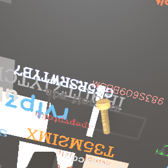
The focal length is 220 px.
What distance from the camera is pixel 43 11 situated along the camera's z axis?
8.39 inches

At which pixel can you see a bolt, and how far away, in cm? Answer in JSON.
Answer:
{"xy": [103, 107], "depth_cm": 22.6}

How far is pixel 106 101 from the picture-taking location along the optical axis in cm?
22.9

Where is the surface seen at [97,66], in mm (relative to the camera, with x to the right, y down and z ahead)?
(14, -18, 226)

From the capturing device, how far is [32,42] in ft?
0.740

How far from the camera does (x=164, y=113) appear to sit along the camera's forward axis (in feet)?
0.772

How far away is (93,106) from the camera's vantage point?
0.800 ft

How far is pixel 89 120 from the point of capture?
0.252 m

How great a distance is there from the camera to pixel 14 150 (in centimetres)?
28.2

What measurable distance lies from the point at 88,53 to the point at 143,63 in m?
0.057

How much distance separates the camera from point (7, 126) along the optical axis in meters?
0.269

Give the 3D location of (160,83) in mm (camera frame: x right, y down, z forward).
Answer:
(81, -1, 223)
